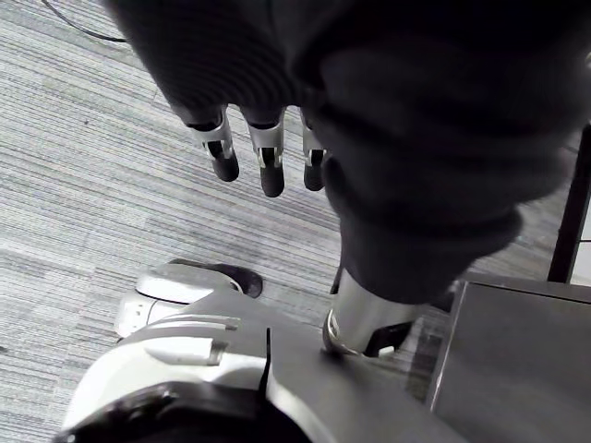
1. The spot at pixel (272, 101) to the spot at pixel (176, 195), how far in centimeters? Answer in a sentence.
The distance from the spot at pixel (272, 101) to the spot at pixel (176, 195) is 51.7 cm.
2. If I'm looking through this camera, how far away is the spot at pixel (40, 299) in centimeters? Answer in a sentence.
As far as I can tell, the spot at pixel (40, 299) is 50.7 cm from the camera.
3. What's the range from the camera to the spot at pixel (272, 101) in centimeters? Answer in a sentence.
Looking through the camera, the spot at pixel (272, 101) is about 8.3 cm away.
